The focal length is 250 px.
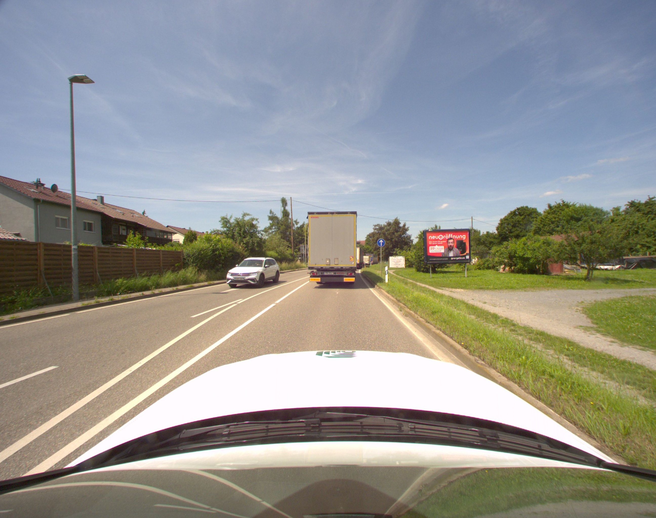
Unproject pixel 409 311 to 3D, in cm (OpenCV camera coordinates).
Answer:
(200, 139, 636)

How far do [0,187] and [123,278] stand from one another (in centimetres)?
2639

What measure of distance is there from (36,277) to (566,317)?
1698 centimetres

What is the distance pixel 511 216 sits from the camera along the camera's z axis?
5652cm

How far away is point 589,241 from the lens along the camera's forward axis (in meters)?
15.9

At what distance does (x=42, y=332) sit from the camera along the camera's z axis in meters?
5.38

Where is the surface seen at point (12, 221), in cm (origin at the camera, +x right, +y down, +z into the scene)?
(-3014, -335, 2308)

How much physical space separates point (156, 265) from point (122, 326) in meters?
9.28

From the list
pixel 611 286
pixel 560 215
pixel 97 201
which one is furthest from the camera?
pixel 560 215

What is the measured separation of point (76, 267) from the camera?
29.2 ft

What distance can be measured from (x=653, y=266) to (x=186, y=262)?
155 ft

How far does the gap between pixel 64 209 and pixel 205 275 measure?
22707 mm

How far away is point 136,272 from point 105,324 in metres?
7.40

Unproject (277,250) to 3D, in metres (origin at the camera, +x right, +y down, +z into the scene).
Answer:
(-7.64, -0.94, 34.04)

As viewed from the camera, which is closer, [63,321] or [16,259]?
[63,321]

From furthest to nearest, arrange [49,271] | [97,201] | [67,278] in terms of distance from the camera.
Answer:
[97,201] > [67,278] > [49,271]

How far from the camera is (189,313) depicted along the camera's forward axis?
704cm

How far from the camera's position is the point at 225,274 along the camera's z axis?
62.4 ft

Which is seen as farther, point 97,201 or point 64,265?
point 97,201

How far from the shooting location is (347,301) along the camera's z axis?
29.2 feet

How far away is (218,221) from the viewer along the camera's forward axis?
78.7ft

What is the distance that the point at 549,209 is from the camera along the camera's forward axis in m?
47.5

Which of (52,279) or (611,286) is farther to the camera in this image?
(611,286)
